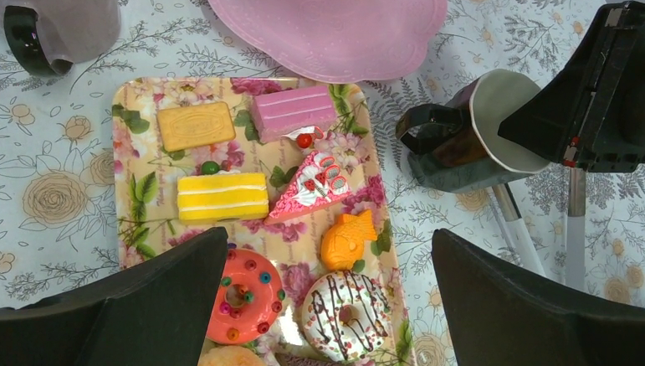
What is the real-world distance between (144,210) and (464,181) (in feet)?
0.834

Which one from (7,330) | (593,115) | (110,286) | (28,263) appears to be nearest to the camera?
(7,330)

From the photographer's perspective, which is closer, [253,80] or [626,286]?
[253,80]

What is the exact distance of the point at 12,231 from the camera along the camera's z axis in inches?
10.02

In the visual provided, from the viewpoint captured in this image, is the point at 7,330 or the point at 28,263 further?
the point at 28,263

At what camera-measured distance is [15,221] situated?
0.841 ft

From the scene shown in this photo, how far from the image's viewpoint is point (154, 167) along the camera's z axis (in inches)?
11.32

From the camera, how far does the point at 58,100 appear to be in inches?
11.15

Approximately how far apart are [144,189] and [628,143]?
1.104ft

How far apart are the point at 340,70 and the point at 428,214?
6.45 inches

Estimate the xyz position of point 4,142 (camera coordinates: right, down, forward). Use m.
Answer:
(-0.230, -0.029, 0.267)

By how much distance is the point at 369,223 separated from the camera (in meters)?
0.317

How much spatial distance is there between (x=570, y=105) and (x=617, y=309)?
0.223 meters

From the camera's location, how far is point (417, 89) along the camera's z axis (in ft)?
1.261

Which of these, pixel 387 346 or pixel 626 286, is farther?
pixel 626 286

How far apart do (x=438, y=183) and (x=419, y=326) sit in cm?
13.0

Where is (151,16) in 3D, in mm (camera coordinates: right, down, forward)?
(-149, -146, 321)

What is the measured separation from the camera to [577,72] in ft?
0.760

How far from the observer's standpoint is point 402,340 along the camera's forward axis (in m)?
0.301

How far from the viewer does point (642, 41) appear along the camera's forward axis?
194 millimetres

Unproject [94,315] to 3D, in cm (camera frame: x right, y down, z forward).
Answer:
(-4.4, 2.6, 7.0)

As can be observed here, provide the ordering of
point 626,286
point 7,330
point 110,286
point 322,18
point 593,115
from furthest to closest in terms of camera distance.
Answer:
point 626,286 → point 322,18 → point 593,115 → point 110,286 → point 7,330

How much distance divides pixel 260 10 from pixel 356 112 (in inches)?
5.28
